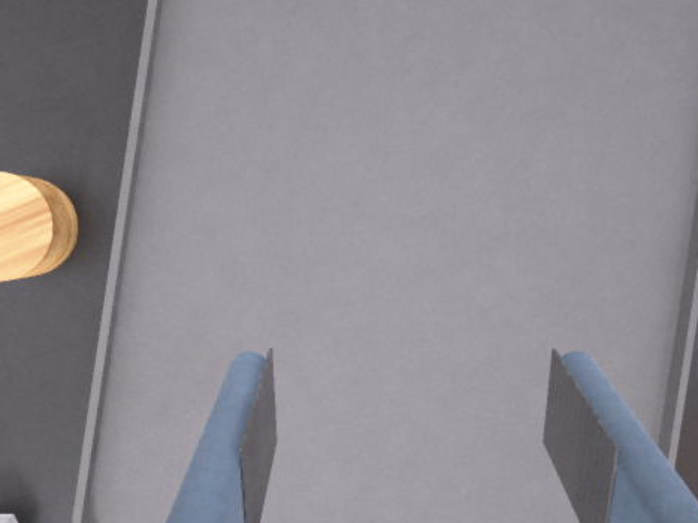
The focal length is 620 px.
- Tell me the distance from the viewpoint to the cylinder at column 6, row 226. (Unit: centimetres)
- About 19.9 centimetres
- Estimate the distance from the camera to the tray at column 414, row 211. (Unit: centimetres)
- About 22.9 centimetres
- Next, the distance between the cylinder at column 6, row 226 and the tray at column 414, row 211. (Unit: centimetres)
- About 13.8 centimetres
- How far is the surface at column 431, row 150 from where the picture was taken (centimetres)?
- About 22.9 centimetres
- i need the depth for the surface at column 6, row 150
(Unit: centimetres)
- About 22.0 centimetres
